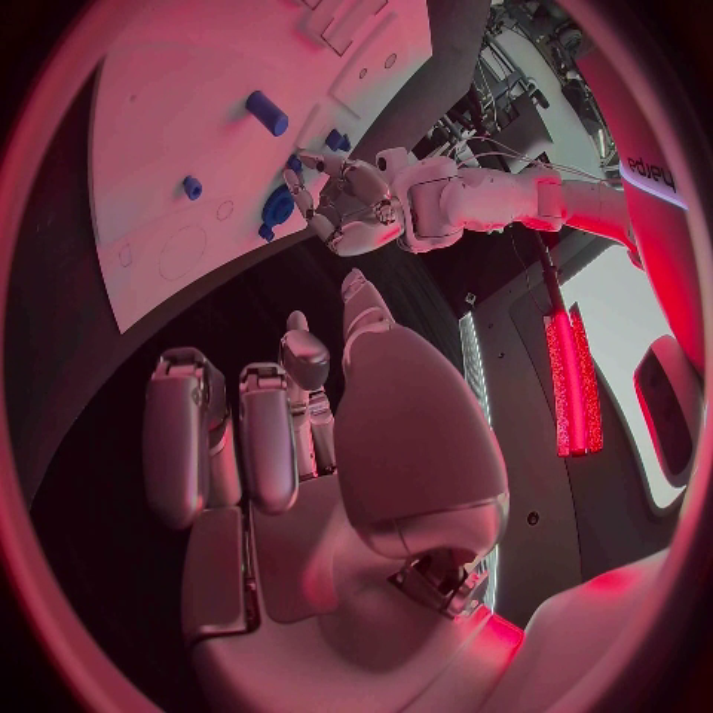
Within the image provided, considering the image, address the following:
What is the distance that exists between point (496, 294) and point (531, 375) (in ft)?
4.50

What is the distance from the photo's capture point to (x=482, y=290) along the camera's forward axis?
2.40 meters

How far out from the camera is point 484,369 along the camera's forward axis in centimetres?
174.3

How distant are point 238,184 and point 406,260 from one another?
6.818ft

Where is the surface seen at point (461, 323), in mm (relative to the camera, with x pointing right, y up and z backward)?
(1558, 376, -2579)

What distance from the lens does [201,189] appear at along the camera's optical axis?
0.11 m

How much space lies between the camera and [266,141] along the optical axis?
0.502 ft

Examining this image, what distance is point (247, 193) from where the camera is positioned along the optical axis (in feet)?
0.63

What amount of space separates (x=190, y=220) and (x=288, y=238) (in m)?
0.28

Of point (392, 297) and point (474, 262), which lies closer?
point (392, 297)

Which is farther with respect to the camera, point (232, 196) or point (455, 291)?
point (455, 291)

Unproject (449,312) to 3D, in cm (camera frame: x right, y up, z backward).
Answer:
(130.3, 46.3, -245.6)

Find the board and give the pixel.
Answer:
[193, 89]

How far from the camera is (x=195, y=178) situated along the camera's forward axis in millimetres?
104

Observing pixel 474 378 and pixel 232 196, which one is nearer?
pixel 232 196

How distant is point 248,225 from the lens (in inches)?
9.47

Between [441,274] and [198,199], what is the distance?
2838 mm

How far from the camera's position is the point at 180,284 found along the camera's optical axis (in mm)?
191
